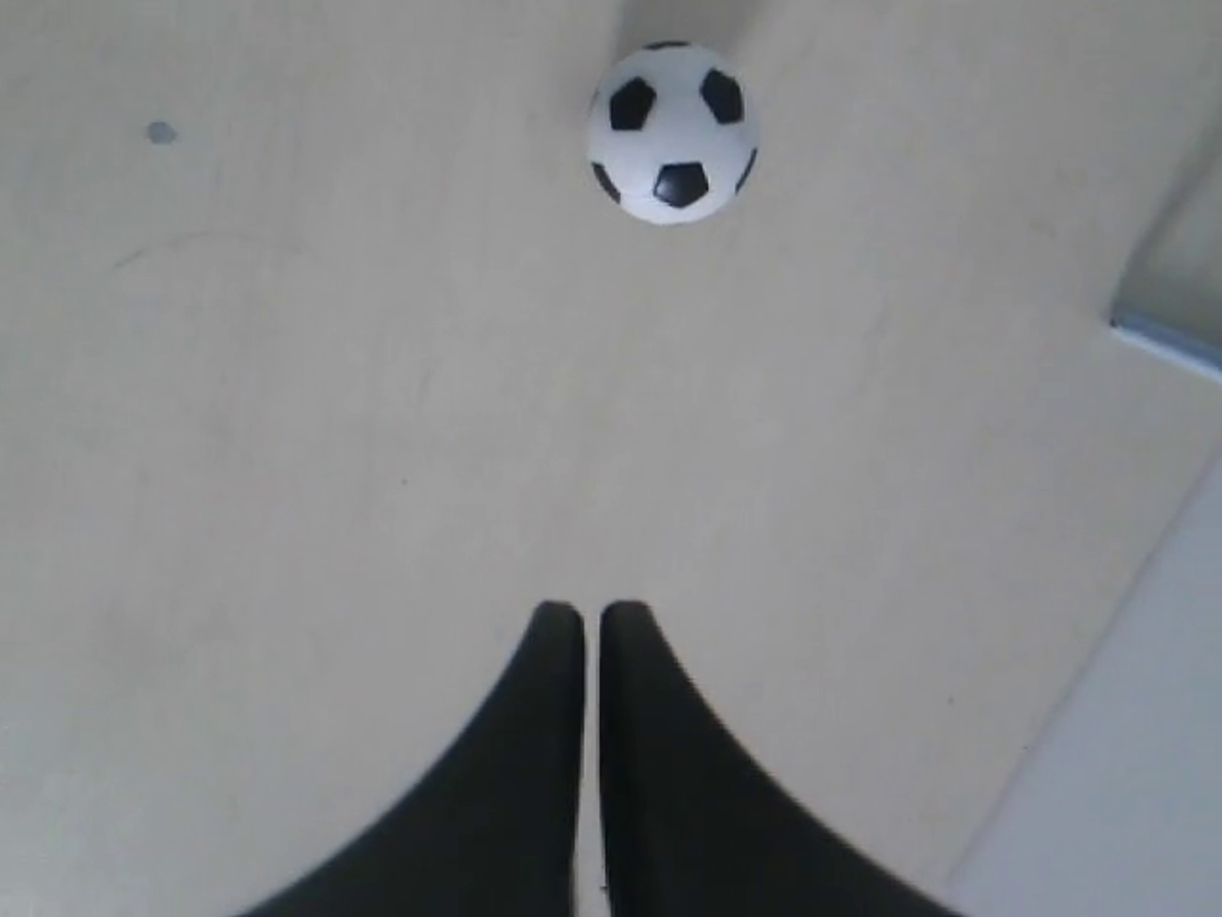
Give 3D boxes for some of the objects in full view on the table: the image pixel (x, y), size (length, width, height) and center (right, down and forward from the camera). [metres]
- black and white soccer ball: [673, 136], [0.031, 0.031, 0.035], [0.008, -0.068, 0.192] m

